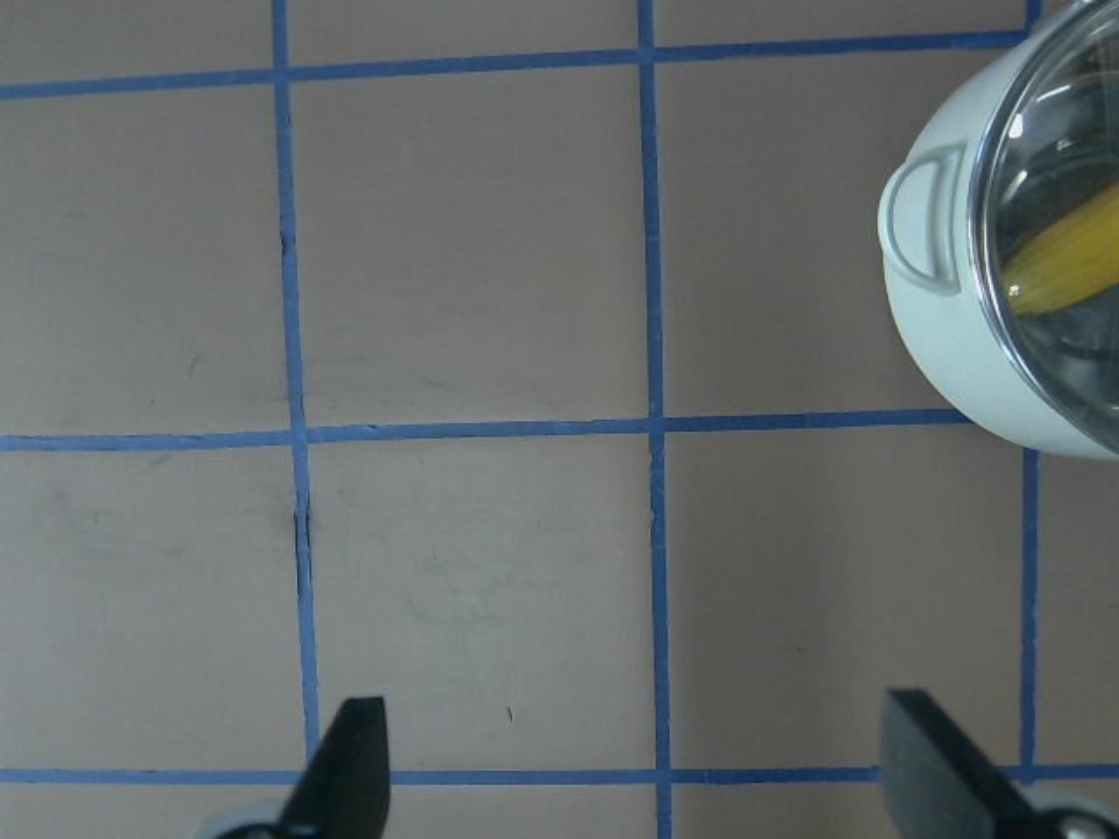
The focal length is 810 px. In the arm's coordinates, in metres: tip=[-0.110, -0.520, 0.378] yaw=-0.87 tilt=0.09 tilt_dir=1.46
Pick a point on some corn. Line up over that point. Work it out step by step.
Corn: pixel (1070, 261)
Going straight down, the gripper lands at: (617, 484)
Gap right in the picture ≈ 0.242 m
Gap up in the picture ≈ 0.130 m
Picture right, in the arm's axes = (cos(yaw), sin(yaw)) = (cos(-0.87), sin(-0.87)) = (0.645, -0.764)
Picture up, in the arm's axes = (-sin(yaw), cos(yaw)) = (0.764, 0.645)
Move = gap right × picture right + gap up × picture up = 0.242 × (0.645, -0.764) + 0.130 × (0.764, 0.645) = (0.255, -0.101) m
Goal = tip + move = (-0.110, -0.520) + (0.255, -0.101) = (0.145, -0.621) m
Length of the move = √(0.255² + (-0.101)²) = 0.274 m
Lined up to begin with (within 0.02 m)? 0.274 ≥ 0.02, so no
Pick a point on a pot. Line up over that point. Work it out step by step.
Pot: pixel (1039, 292)
Going straight down, the gripper lands at: (617, 484)
Gap right in the picture ≈ 0.226 m
Gap up in the picture ≈ 0.113 m
Picture right, in the arm's axes = (cos(yaw), sin(yaw)) = (cos(-0.87), sin(-0.87)) = (0.645, -0.764)
Picture up, in the arm's axes = (-sin(yaw), cos(yaw)) = (0.764, 0.645)
Move = gap right × picture right + gap up × picture up = 0.226 × (0.645, -0.764) + 0.113 × (0.764, 0.645) = (0.232, -0.100) m
Goal = tip + move = (-0.110, -0.520) + (0.232, -0.100) = (0.122, -0.620) m
Length of the move = √(0.232² + (-0.100)²) = 0.253 m
Lined up to begin with (within 0.02 m)? 0.253 ≥ 0.02, so no
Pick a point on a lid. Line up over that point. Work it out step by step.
Lid: pixel (1046, 214)
Going straight down, the gripper lands at: (617, 484)
Gap right in the picture ≈ 0.250 m
Gap up in the picture ≈ 0.163 m
Picture right, in the arm's axes = (cos(yaw), sin(yaw)) = (cos(-0.87), sin(-0.87)) = (0.645, -0.764)
Picture up, in the arm's axes = (-sin(yaw), cos(yaw)) = (0.764, 0.645)
Move = gap right × picture right + gap up × picture up = 0.250 × (0.645, -0.764) + 0.163 × (0.764, 0.645) = (0.286, -0.086) m
Goal = tip + move = (-0.110, -0.520) + (0.286, -0.086) = (0.176, -0.606) m
Length of the move = √(0.286² + (-0.086)²) = 0.299 m
Lined up to begin with (within 0.02 m)? 0.299 ≥ 0.02, so no
